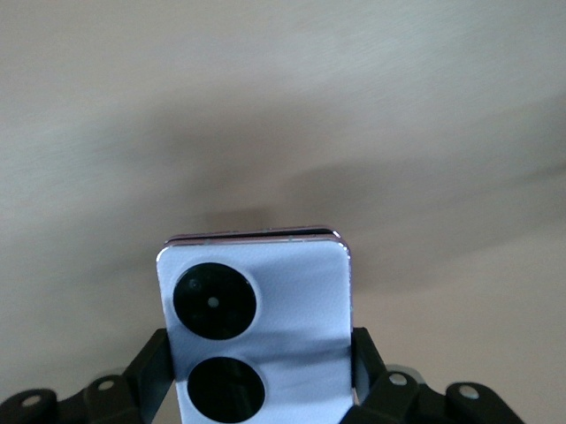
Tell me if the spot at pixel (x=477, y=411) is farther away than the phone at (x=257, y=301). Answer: no
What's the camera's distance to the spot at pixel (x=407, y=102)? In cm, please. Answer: 18.8 cm
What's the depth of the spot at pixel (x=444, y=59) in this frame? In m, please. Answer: 0.181 m
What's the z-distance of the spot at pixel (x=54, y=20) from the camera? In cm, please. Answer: 17.8 cm
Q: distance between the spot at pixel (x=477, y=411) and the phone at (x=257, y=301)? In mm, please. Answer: 75 mm
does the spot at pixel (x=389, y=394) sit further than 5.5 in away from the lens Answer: no
